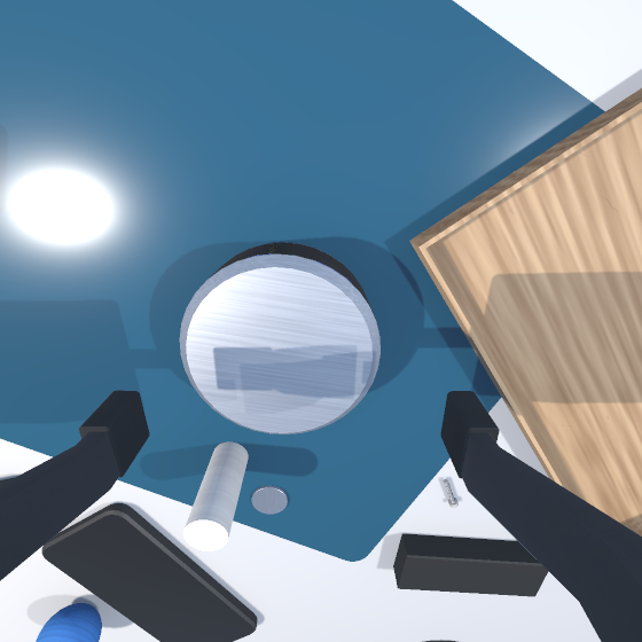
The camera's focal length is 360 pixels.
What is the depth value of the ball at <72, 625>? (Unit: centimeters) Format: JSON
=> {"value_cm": 23.8}
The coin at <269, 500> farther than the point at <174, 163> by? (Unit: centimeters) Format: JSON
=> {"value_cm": 7.1}
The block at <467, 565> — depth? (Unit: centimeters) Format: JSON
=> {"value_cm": 22.6}
